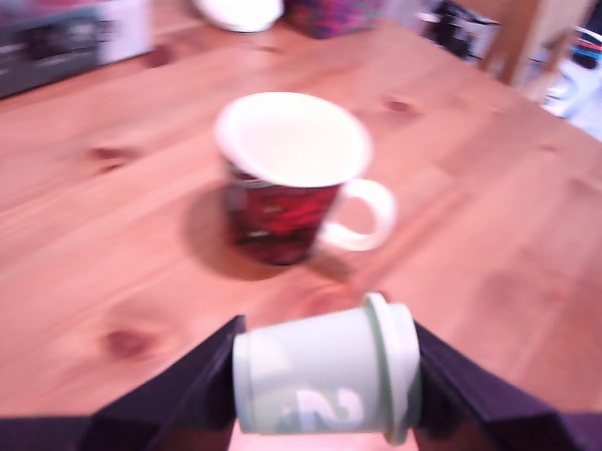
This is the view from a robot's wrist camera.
Question: What is the depth value of the surface at [532, 44]?
1) 1.153 m 2) 0.663 m
Answer: 2

Question: For this image, determine the depth of the surface at [12, 33].
1) 0.197 m 2) 0.124 m 3) 0.312 m
Answer: 3

Question: Can you tell how far the surface at [517, 34] is from the camera?
1) 0.393 m 2) 0.234 m 3) 0.658 m
Answer: 3

